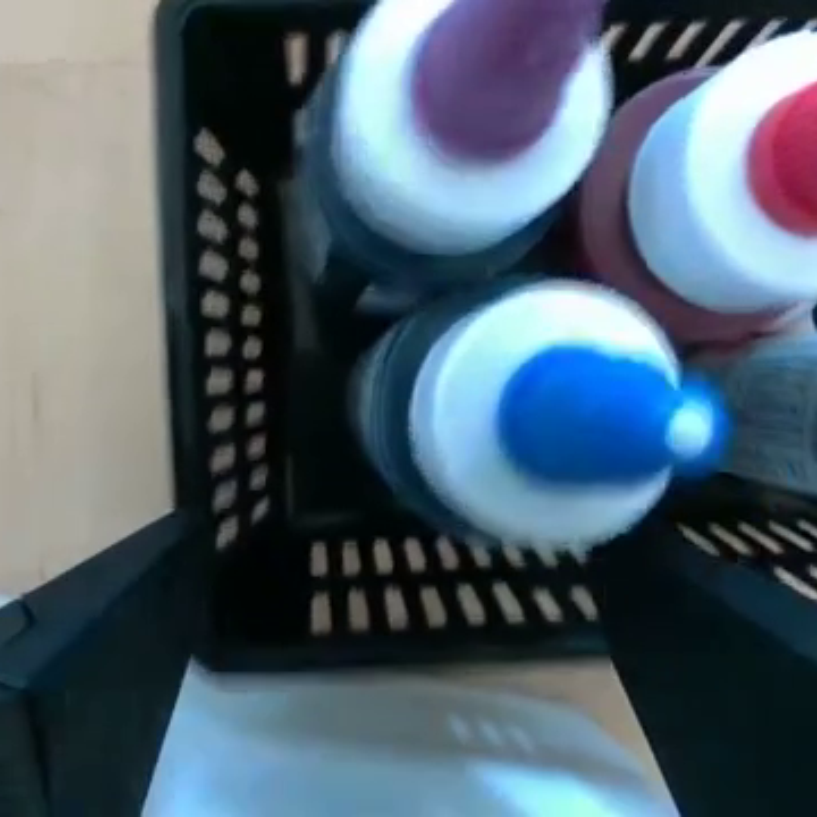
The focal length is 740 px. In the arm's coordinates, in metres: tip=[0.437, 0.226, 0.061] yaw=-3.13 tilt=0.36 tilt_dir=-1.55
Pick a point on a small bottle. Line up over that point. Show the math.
Small bottle: at (529, 418)
Going straight down, the gripper lands at: (373, 500)
Offset right in the image ≈ 0.010 m
Offset up in the image ≈ 0.018 m
Image right, in the arm's axes = (cos(yaw), sin(yaw)) = (cos(-3.13), sin(-3.13)) = (-1.000, -0.012)
Image up, in the arm's axes = (-sin(yaw), cos(yaw)) = (0.012, -1.000)
Move = offset right × image right + offset up × image up = 0.010 × (-1.000, -0.012) + 0.018 × (0.012, -1.000) = (-0.010, -0.018) m
Goal = tip + move = (0.437, 0.226) + (-0.010, -0.018) = (0.427, 0.208) m
Length of the move = √((-0.010)² + (-0.018)²) = 0.021 m
Lined up before moving (within 0.02 m)? 0.021 ≥ 0.02, so no
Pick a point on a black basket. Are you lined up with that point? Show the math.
Black basket: at (348, 588)
Going straight down, the gripper lands at: (373, 500)
Offset right in the image ≈ -0.006 m
Offset up in the image ≈ -0.014 m
Image right, in the arm's axes = (cos(yaw), sin(yaw)) = (cos(-3.13), sin(-3.13)) = (-1.000, -0.012)
Image up, in the arm's axes = (-sin(yaw), cos(yaw)) = (0.012, -1.000)
Move = offset right × image right + offset up × image up = -0.006 × (-1.000, -0.012) + (-0.014) × (0.012, -1.000) = (0.006, 0.014) m
Goal = tip + move = (0.437, 0.226) + (0.006, 0.014) = (0.443, 0.240) m
Length of the move = √(0.006² + 0.014²) = 0.015 m
Lined up (within 0.02 m)? 0.015 < 0.02, so yes
